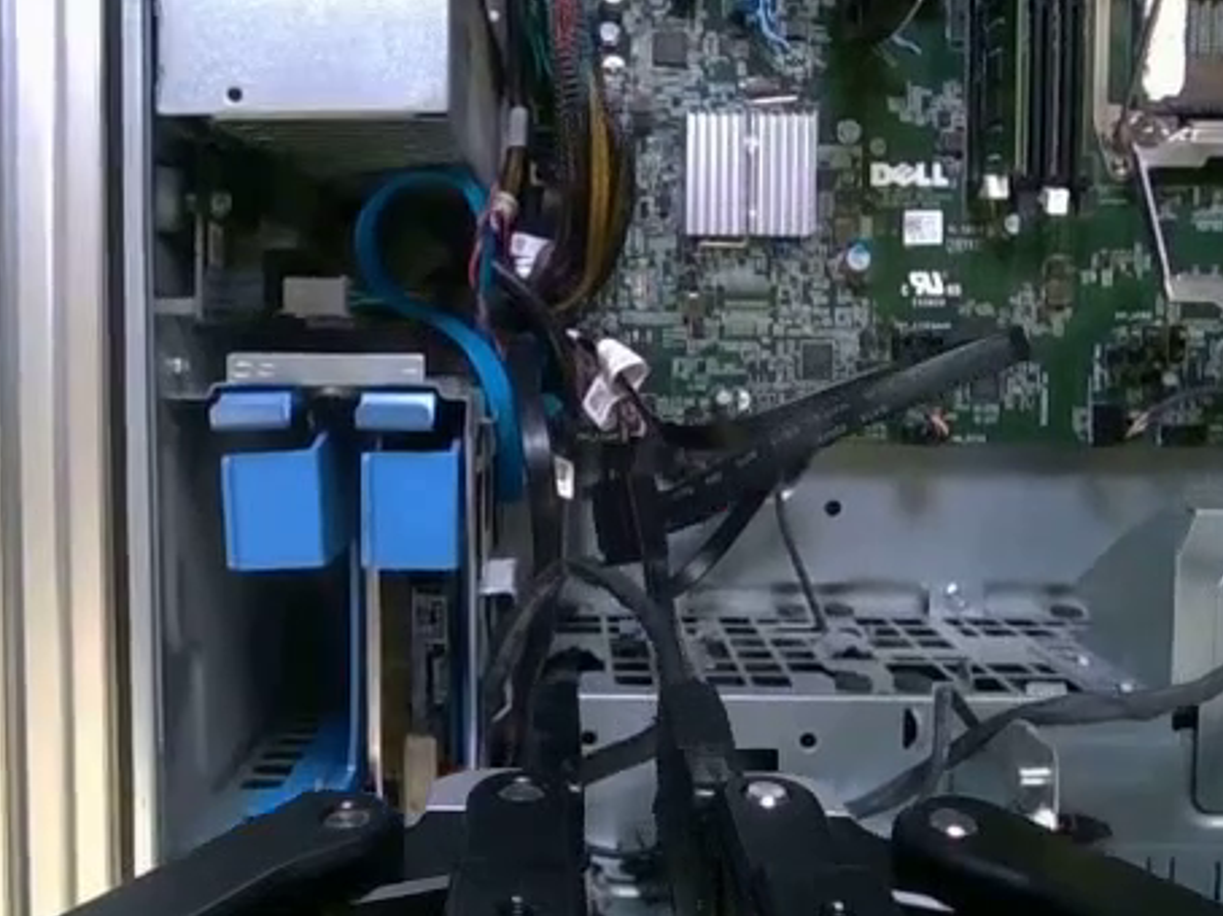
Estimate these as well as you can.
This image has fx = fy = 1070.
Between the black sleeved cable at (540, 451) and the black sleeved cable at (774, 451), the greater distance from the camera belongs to the black sleeved cable at (774, 451).
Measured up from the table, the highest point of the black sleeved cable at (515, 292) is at 10 cm.
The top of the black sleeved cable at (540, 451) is 12 cm above the table.
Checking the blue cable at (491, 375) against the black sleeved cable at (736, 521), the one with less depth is the blue cable.
